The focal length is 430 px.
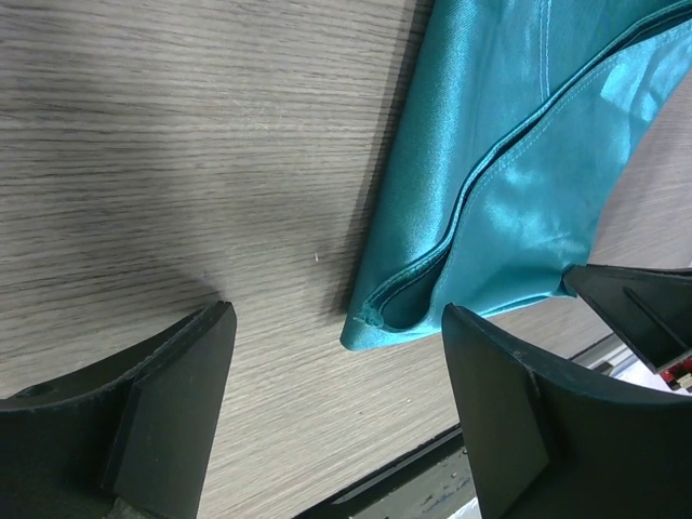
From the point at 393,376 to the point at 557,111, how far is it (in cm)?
16.5

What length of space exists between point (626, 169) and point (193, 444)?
1.099ft

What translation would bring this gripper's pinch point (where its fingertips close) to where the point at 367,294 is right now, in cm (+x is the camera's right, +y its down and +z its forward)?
(1.1, -0.5, 2.1)

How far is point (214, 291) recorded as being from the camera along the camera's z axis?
14.8 centimetres

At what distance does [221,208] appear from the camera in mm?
135

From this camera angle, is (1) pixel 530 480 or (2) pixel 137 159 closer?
(1) pixel 530 480

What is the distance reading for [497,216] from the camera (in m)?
0.217

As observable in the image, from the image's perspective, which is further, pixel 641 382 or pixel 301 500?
pixel 641 382

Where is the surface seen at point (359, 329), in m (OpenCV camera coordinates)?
(0.005, 0.028, 0.176)

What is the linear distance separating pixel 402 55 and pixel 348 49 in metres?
0.024

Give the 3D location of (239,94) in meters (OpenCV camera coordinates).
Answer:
(-0.031, -0.049, 0.123)

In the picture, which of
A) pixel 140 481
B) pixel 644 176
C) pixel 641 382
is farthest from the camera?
pixel 641 382

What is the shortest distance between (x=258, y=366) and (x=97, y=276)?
76 mm

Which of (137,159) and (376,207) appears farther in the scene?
(376,207)

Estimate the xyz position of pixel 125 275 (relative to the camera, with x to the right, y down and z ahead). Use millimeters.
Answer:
(-66, 4, 127)

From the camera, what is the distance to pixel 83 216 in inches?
4.44

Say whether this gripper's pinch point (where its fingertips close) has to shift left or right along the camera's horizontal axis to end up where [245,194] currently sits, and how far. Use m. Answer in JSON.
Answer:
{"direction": "left", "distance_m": 0.030}

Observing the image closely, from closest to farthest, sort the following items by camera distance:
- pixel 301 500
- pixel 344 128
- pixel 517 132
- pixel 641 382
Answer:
pixel 344 128 → pixel 517 132 → pixel 301 500 → pixel 641 382

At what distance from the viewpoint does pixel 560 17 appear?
0.609 ft

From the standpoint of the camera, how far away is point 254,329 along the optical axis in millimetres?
166

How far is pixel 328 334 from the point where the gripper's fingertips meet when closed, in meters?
0.047

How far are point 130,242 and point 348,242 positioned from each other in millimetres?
83

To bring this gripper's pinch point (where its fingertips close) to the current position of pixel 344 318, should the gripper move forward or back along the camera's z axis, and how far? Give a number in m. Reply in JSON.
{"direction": "forward", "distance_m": 0.046}

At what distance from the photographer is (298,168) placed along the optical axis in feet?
0.478

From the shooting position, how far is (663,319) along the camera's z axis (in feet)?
0.873

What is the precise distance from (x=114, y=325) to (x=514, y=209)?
191 millimetres

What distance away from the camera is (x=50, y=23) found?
0.302 ft
